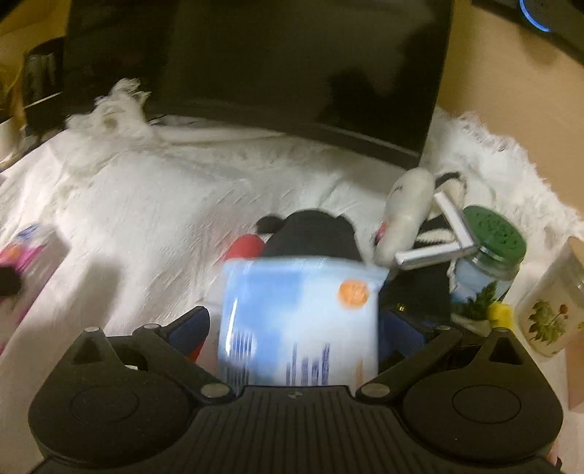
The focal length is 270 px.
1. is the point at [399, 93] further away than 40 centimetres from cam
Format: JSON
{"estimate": false}
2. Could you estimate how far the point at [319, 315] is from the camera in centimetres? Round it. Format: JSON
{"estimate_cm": 12}
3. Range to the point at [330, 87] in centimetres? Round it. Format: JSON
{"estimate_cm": 21}
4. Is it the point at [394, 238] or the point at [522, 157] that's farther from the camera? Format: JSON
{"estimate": "point at [522, 157]"}
